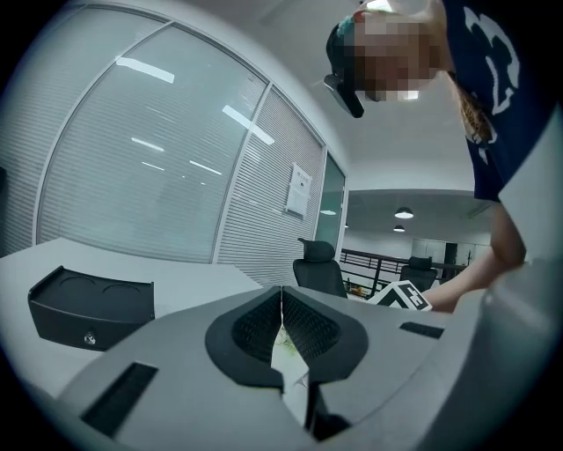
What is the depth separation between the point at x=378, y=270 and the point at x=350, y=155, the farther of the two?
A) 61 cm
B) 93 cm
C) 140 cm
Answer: A
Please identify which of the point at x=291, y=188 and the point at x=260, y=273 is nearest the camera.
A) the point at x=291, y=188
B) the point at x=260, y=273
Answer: B
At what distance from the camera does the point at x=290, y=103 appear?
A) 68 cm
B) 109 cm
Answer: B
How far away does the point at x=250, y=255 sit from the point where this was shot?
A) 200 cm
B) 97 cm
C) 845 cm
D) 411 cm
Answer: B
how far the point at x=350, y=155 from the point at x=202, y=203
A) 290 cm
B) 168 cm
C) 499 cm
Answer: A
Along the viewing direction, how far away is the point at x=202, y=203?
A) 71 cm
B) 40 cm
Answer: A
